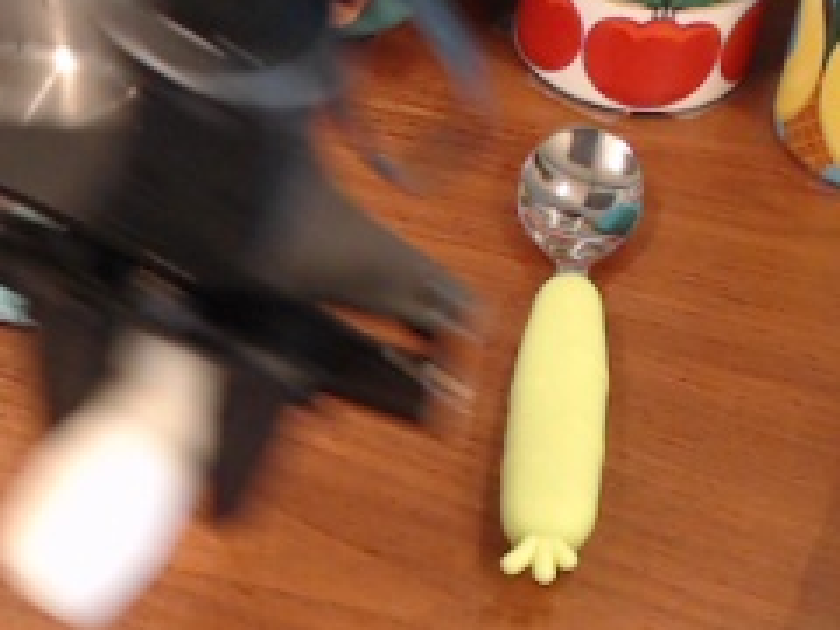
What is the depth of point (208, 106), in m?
0.340
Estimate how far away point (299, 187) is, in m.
0.375
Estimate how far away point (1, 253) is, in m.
0.403
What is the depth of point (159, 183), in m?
0.367
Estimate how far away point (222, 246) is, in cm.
37.2
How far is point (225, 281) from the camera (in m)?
0.377
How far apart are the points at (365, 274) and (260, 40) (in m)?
0.059
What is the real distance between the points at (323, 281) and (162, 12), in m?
0.059
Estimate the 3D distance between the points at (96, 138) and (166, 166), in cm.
3.5
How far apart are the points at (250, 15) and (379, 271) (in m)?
0.064
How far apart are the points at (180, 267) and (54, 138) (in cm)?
3.9
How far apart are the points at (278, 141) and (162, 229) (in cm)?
3.2
